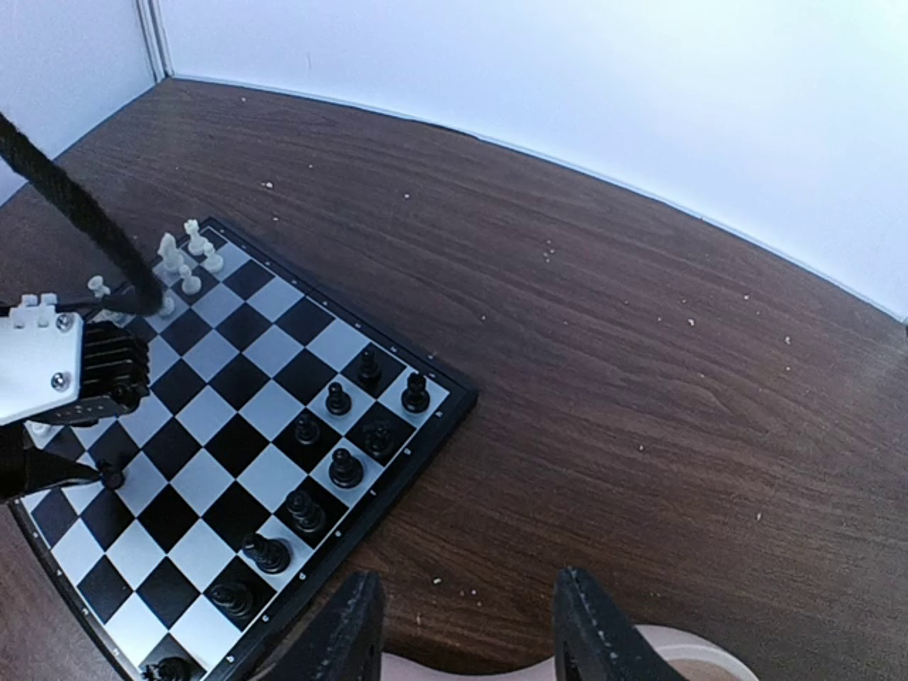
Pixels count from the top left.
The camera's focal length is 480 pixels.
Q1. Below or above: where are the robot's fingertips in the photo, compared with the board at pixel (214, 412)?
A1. The robot's fingertips appear below the board at pixel (214, 412) in the photo.

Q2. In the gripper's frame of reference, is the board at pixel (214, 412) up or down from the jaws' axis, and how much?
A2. The up/down move of the end effector in its own frame that lines it up with the board at pixel (214, 412) is 6.6 centimetres down.

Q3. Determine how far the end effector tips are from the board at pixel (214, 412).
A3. Distance from the claw tips to the board is estimated at 24.1 centimetres.

